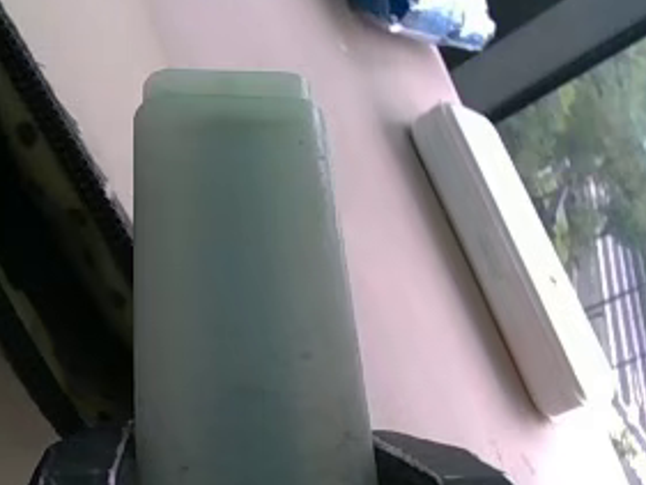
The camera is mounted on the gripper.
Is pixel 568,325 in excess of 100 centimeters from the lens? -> no
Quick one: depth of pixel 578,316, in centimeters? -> Roughly 49.8 centimeters.
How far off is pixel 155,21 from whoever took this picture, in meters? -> Estimated at 0.311 meters.
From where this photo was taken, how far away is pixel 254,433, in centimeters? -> 8.6 centimeters or so.
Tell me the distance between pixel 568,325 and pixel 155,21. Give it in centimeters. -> Looks like 26.6 centimeters.
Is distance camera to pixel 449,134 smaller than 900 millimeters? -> yes
